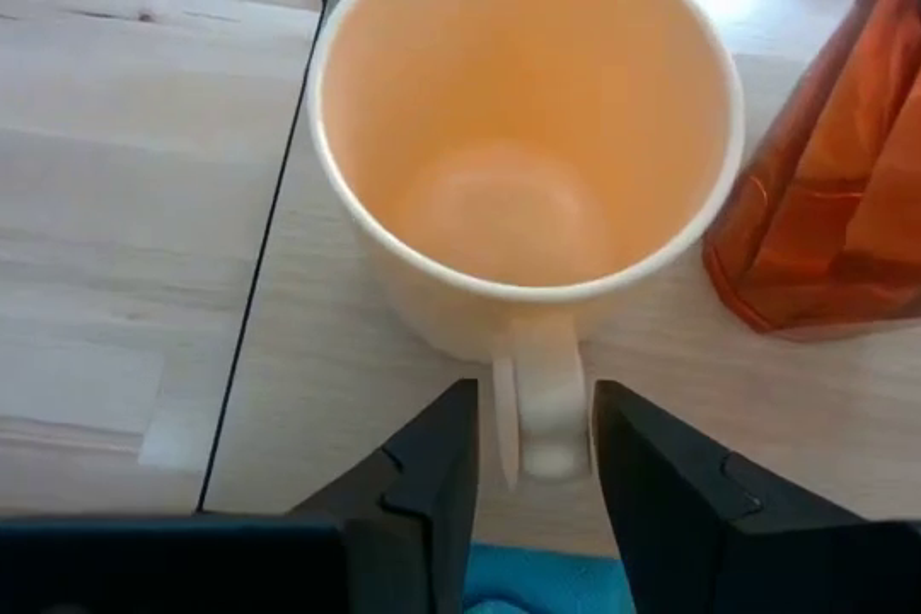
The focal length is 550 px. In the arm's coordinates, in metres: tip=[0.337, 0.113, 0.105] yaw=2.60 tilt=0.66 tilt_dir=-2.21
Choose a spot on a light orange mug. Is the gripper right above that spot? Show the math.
Light orange mug: at (526, 190)
Going straight down, the gripper lands at: (546, 407)
Error right in the picture ≈ 0.002 m
Error up in the picture ≈ 0.072 m
Picture right, in the arm's axes = (cos(yaw), sin(yaw)) = (cos(2.60), sin(2.60)) = (-0.857, 0.516)
Picture up, in the arm's axes = (-sin(yaw), cos(yaw)) = (-0.516, -0.857)
Move = error right * picture right + error up * picture up = 0.002 * (-0.857, 0.516) + 0.072 * (-0.516, -0.857) = (-0.039, -0.061) m
Target = tip + move = (0.337, 0.113) + (-0.039, -0.061) = (0.298, 0.052) m
Distance to move = sqrt((-0.039)^2 + (-0.061)^2) = 0.072 m
Lined up (within 0.02 m)? 0.072 >= 0.02, so no
